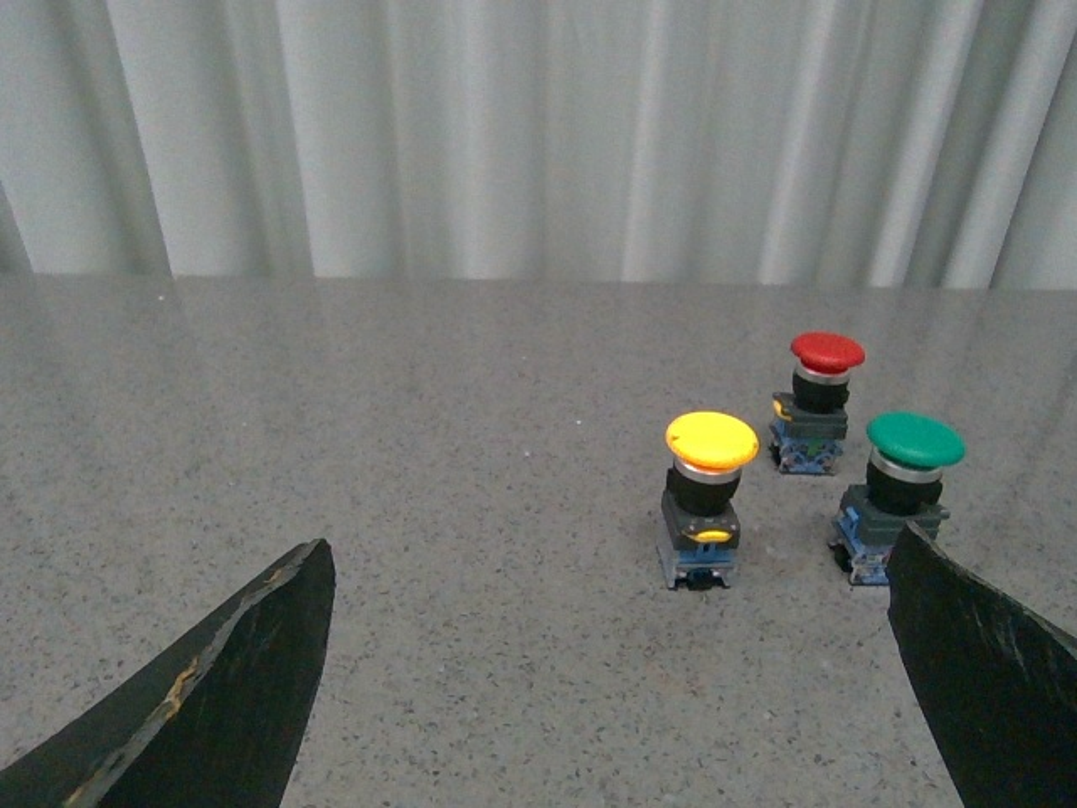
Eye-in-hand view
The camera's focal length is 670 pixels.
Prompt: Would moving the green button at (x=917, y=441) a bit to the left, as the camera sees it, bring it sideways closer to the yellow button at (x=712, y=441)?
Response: yes

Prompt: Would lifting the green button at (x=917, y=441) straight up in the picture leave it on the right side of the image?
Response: yes

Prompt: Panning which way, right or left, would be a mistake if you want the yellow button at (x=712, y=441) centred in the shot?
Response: left

